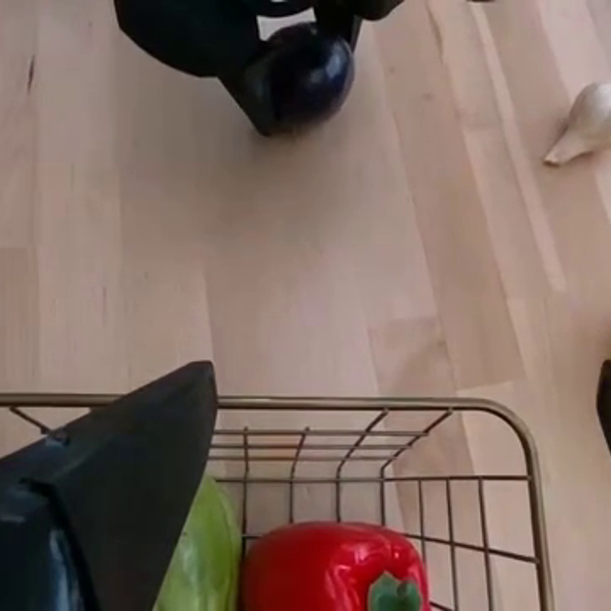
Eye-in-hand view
The arm sets a ruler down so it separates the garlic from the red pepper seen at (323, 566). Which side of the ruler is the garlic on in the image, right or left?
1. right
2. left
1.
Would the garlic sit on the right once the photo is rotated through 180 degrees?
1. no
2. yes
1.
Which would a lidar pulse from the camera bounce back from later: the red pepper seen at (323, 566) or the garlic?
1. the red pepper
2. the garlic
2.
Would the red pepper seen at (323, 566) have a smaller row number than the garlic in an image array where row 0 is the top?
1. no
2. yes
1.
Would the garlic take up more of the picture if it were relocated to the red pepper seen at (323, 566)'s position?
1. yes
2. no
1.
